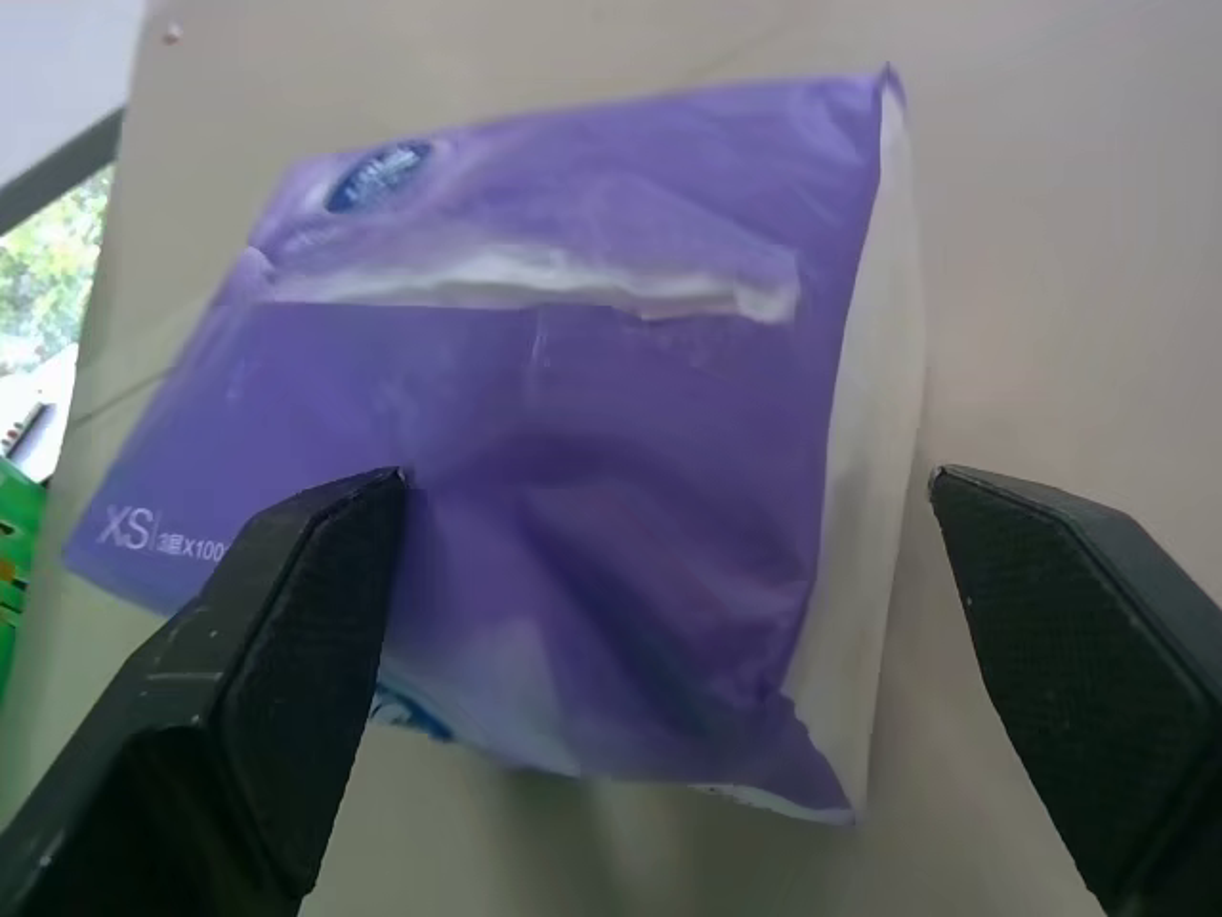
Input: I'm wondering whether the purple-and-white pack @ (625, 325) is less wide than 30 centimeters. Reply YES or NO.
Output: YES
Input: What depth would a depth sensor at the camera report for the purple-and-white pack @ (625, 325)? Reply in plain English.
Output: Judging by eye, the purple-and-white pack @ (625, 325) is 9.3 centimeters from the camera.
